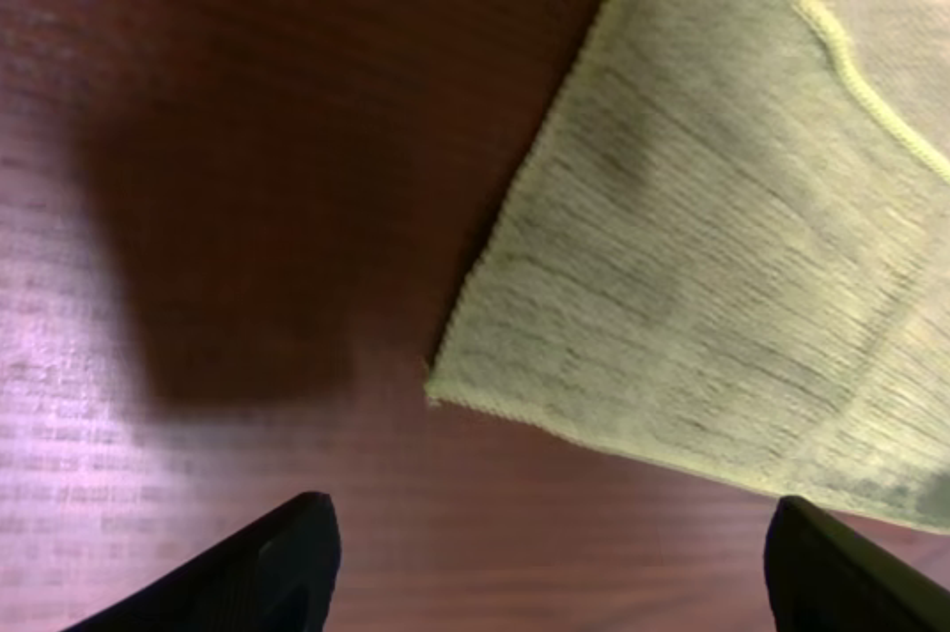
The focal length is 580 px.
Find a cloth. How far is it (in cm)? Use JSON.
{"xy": [752, 308], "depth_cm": 17.4}
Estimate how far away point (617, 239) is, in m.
0.143
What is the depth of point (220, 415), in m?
0.113
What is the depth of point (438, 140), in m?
0.115
